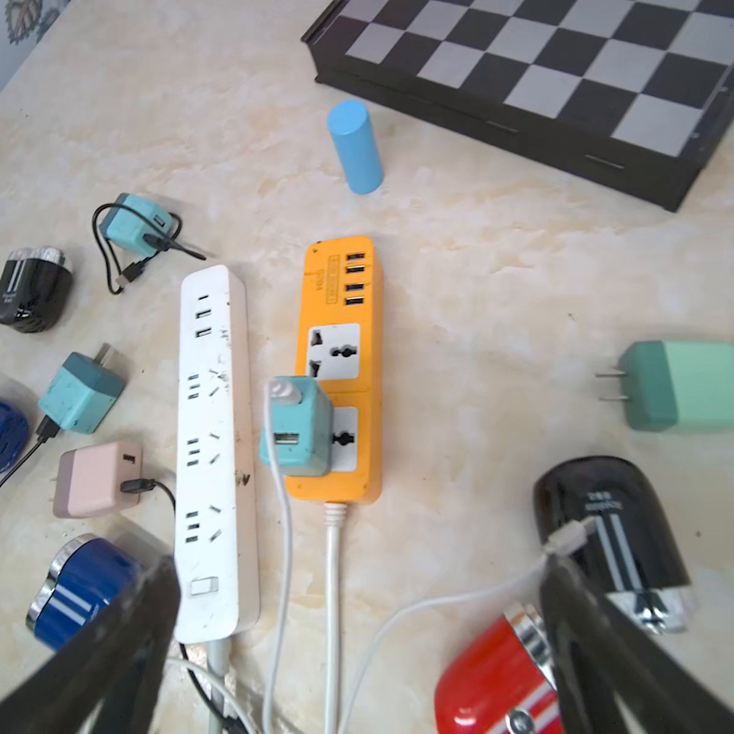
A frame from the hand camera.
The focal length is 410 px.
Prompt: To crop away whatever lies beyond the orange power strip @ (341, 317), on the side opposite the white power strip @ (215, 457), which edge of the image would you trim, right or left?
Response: Right.

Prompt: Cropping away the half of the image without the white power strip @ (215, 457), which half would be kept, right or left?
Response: Left.

